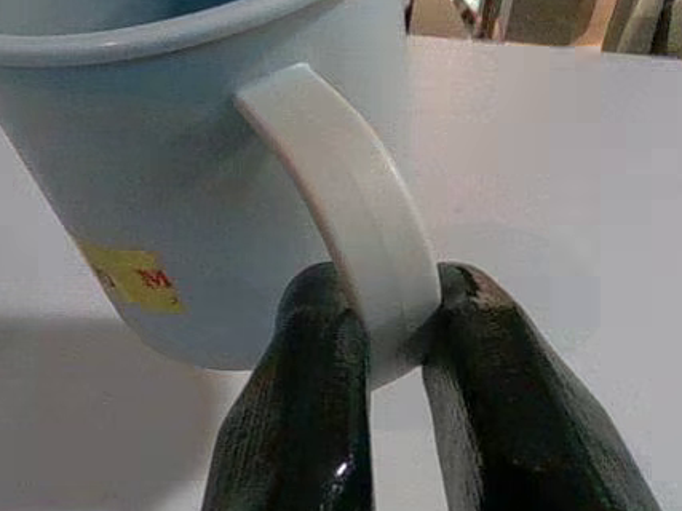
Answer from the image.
The estimated depth of the spot at pixel (475,272) from the camera is 9 cm.
Of the spot at pixel (146,27) and the spot at pixel (392,75), the one nearer the lens is the spot at pixel (146,27).
The distance between the lens and the spot at pixel (142,227) is 11 cm.
